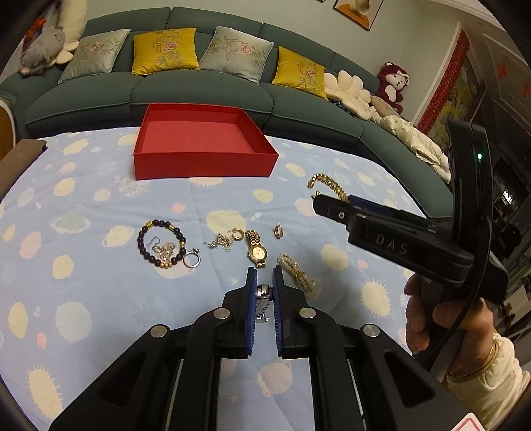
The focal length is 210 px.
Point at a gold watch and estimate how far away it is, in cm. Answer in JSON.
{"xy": [257, 253], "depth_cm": 24.8}
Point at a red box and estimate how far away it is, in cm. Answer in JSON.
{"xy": [183, 140], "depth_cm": 38.0}
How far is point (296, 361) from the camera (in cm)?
17.6
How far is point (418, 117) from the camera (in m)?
1.58
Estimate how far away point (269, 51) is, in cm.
106.3
